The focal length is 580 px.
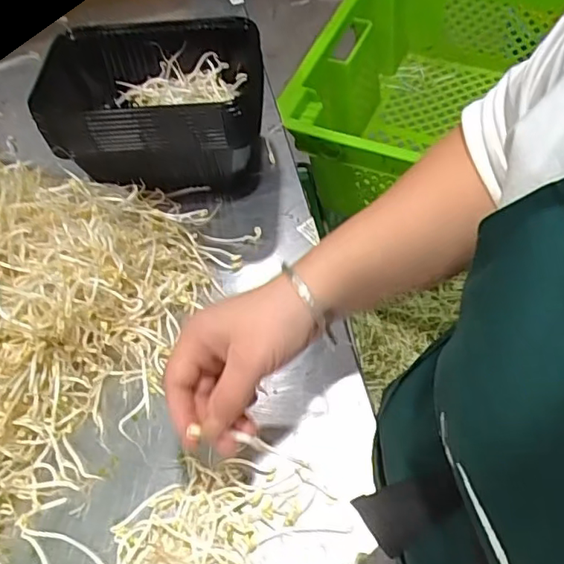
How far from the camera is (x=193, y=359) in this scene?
1.068 ft

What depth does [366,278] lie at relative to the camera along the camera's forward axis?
339 millimetres

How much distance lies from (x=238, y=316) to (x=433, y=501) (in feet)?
0.455

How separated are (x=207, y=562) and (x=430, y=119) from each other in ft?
2.555

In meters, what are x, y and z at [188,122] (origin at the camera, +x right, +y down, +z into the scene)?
(-0.073, -0.124, 0.454)

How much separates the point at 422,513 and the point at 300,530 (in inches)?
4.60

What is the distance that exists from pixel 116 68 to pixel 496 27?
64.7cm

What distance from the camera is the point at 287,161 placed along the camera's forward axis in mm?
564

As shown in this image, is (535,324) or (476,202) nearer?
(535,324)

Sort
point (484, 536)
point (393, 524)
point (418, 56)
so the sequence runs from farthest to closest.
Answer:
point (418, 56), point (393, 524), point (484, 536)

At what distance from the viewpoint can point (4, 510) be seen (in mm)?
386

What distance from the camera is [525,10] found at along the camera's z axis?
865 millimetres

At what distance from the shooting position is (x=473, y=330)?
23.8 centimetres

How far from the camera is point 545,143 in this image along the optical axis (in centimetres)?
22.5

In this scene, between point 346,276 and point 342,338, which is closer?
point 346,276

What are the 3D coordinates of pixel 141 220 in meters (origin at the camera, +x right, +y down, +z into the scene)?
(-0.119, -0.052, 0.492)

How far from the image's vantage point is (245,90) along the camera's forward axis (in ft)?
1.713

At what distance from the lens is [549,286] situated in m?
0.209

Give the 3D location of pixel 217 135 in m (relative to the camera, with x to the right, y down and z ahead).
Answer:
(-0.052, -0.118, 0.469)

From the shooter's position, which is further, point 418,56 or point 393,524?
point 418,56

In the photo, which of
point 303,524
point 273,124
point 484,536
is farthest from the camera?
point 273,124

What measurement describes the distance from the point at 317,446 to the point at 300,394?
4.0cm

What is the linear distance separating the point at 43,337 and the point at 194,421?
0.163 m
